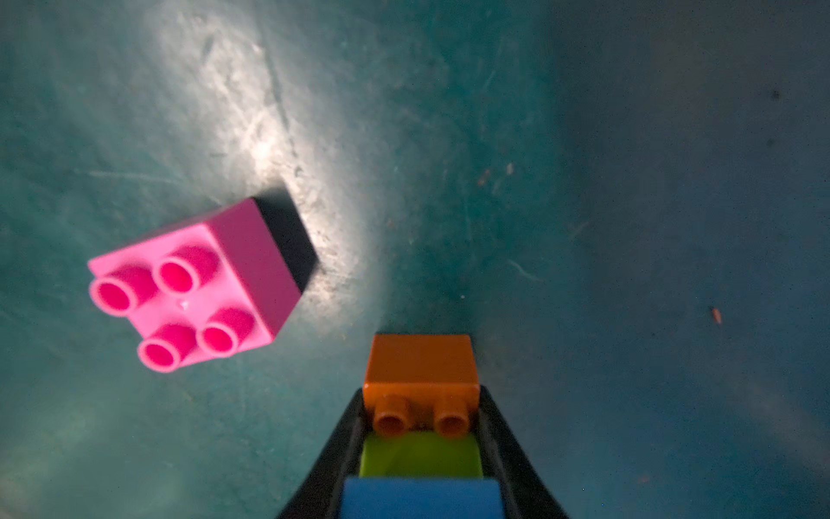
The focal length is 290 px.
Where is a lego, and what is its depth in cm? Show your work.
Location: (203, 289)
Opposite edges: (169, 230), (220, 357)
Span in the image = sqrt((220 - 169)^2 + (357 - 230)^2) = 137 px
Physical span ≈ 2.9 cm
Distance = focal length * physical span / span in the image = 290 * 2.9 / 137 = 6.1 cm
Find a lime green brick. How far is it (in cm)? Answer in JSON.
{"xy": [419, 455], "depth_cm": 7.3}
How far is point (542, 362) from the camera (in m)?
0.099
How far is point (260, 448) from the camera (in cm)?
11.7
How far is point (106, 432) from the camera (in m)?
0.115
